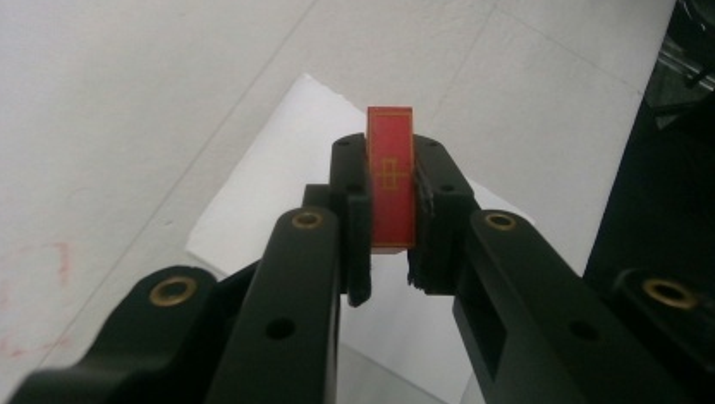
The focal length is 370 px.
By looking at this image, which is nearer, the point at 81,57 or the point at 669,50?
the point at 81,57

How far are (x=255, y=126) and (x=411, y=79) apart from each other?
0.090 metres

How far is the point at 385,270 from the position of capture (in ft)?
0.588

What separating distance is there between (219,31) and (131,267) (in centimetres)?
12.8

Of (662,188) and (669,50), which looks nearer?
(662,188)

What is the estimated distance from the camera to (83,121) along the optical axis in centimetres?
17.8

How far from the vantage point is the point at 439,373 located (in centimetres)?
17.0

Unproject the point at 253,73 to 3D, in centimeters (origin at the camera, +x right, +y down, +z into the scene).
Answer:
(-5.5, -6.8, 19.6)

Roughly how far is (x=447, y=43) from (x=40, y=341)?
0.246 metres

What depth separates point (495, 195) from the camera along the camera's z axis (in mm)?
198

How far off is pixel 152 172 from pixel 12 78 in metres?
0.082

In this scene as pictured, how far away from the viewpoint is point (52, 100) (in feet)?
0.583

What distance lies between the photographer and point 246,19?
0.203 meters

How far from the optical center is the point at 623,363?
4.8 centimetres

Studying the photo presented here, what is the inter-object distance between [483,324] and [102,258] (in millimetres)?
163

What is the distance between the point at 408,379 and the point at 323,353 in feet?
0.442

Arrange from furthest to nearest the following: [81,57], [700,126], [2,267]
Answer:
[700,126], [81,57], [2,267]

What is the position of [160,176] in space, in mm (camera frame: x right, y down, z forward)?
(-93, -12, 176)

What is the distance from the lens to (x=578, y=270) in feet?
0.635

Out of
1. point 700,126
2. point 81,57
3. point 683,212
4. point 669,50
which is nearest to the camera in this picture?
point 81,57

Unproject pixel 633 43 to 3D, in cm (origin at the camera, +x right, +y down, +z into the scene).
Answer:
(18.0, -10.3, 24.1)

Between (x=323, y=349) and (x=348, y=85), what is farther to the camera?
(x=348, y=85)

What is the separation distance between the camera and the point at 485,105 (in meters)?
0.211
